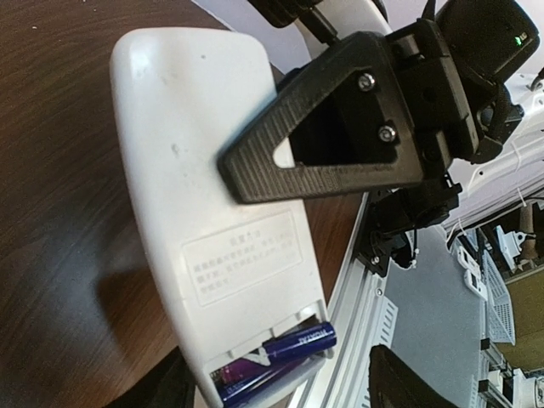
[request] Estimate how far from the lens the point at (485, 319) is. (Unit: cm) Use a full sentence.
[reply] The distance between the lens and the point at (485, 319) is 60.6 centimetres.
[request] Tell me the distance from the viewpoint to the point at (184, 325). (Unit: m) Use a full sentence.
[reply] The point at (184, 325) appears at a camera distance of 0.070 metres.
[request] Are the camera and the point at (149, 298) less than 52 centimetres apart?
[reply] yep
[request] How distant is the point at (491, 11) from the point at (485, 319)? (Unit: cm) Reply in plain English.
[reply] Straight-line distance, the point at (485, 319) to the point at (491, 11): 78.6 centimetres.
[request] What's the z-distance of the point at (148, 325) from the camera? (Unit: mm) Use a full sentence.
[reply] Measured from the camera, the point at (148, 325) is 207 millimetres away.
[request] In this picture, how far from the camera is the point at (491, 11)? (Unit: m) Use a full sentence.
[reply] Measured from the camera, the point at (491, 11) is 0.100 metres away.
